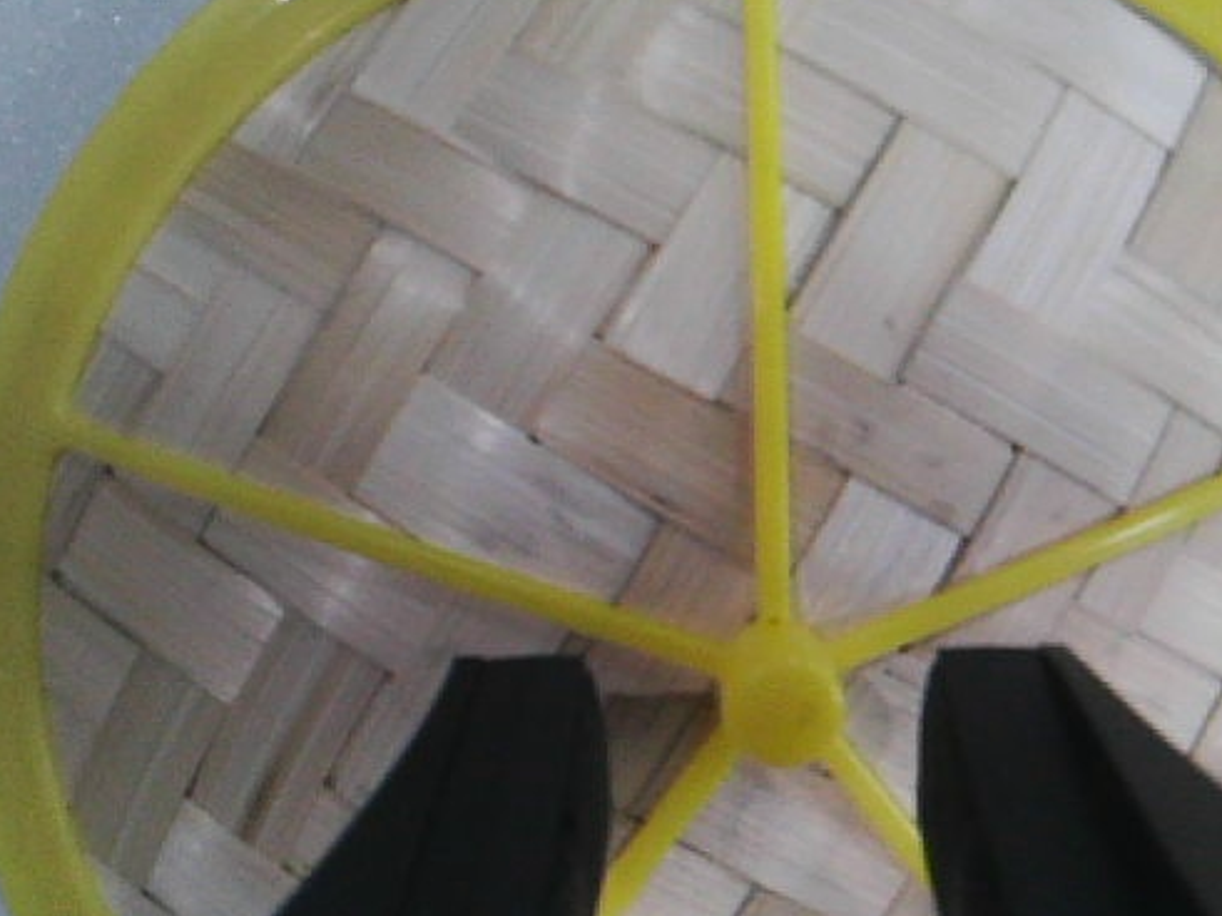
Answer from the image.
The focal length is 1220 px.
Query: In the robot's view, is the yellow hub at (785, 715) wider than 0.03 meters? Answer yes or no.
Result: No.
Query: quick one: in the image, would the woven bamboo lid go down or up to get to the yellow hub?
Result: down
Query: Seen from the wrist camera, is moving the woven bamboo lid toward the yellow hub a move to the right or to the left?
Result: right
